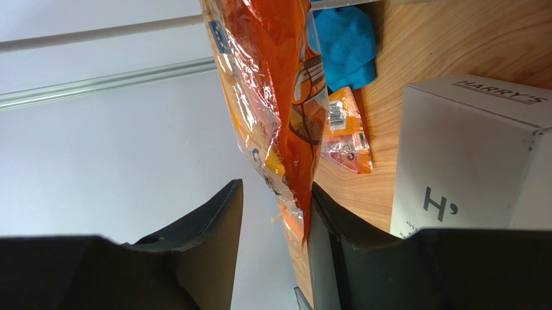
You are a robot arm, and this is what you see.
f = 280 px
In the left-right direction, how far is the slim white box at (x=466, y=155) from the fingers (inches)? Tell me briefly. Looks like 2.7 inches to the right.
